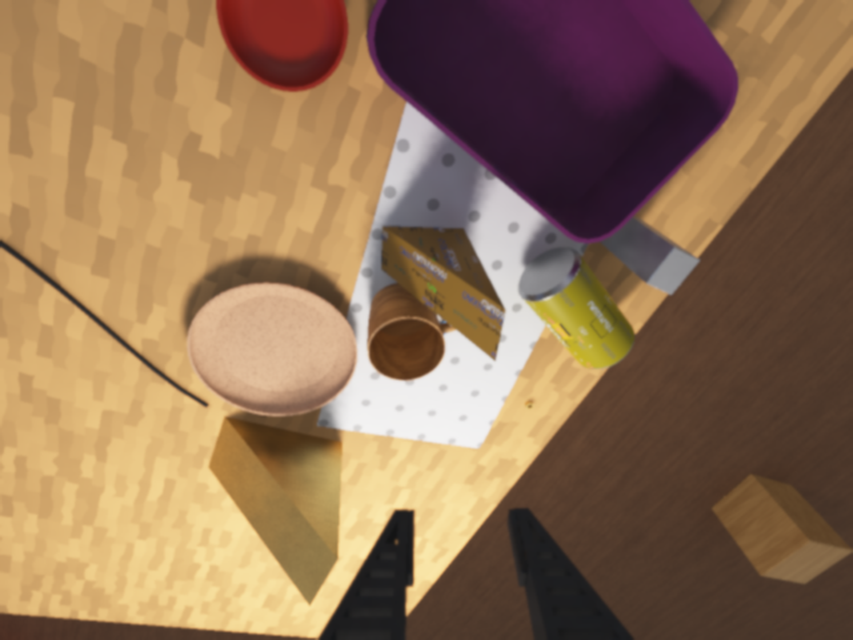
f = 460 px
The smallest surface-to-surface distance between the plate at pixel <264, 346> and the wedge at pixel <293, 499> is 3.4 centimeters.
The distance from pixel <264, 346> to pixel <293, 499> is 16.1 centimeters.
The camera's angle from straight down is 33°.
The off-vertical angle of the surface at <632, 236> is 0°.
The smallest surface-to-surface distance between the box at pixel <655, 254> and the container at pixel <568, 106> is 3.7 centimeters.
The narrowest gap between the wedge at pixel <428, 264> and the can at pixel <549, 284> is 5.5 centimeters.
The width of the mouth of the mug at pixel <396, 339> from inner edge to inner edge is 6.9 centimeters.
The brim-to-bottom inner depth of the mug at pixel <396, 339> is 6.8 centimeters.
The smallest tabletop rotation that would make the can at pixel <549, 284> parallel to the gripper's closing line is 50°.
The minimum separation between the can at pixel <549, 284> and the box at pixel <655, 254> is 2.4 centimeters.
